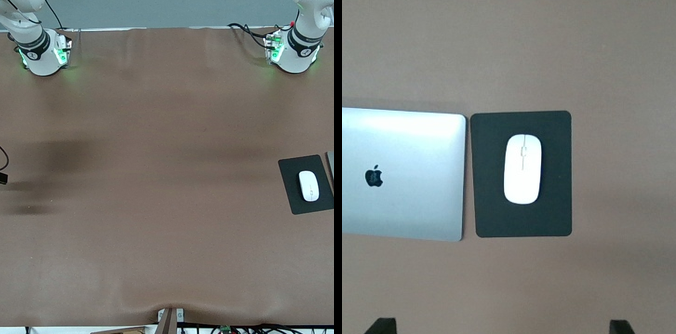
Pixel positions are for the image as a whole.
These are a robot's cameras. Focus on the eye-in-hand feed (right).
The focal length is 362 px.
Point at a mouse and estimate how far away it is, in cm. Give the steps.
Position in the image: (523, 169)
Edges: (520, 204), (524, 134)
Apparent size = √((524 − 520)² + (204 − 134)²) = 70 px
Real size ≈ 11.3 cm
Distance from the camera = focal length × real size / apparent size = 362 × 11.3 / 70 = 58.4 cm
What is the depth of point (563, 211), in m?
0.610
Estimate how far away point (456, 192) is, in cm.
60.0
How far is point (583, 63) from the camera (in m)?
0.569
